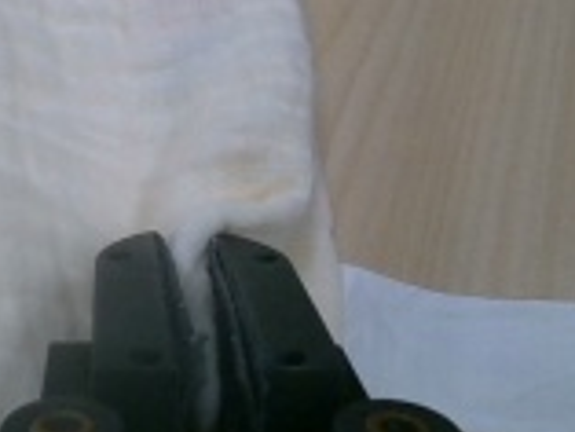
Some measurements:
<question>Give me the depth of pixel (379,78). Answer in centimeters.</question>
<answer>Around 15.4 centimeters.</answer>
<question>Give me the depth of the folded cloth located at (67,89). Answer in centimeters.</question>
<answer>Around 12.4 centimeters.</answer>
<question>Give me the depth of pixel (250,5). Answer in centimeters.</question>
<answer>Around 14.7 centimeters.</answer>
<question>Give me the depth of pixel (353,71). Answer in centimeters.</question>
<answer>Around 15.4 centimeters.</answer>
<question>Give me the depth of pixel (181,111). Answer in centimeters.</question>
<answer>Around 12.3 centimeters.</answer>
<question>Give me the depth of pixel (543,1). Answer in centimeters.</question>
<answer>Around 17.3 centimeters.</answer>
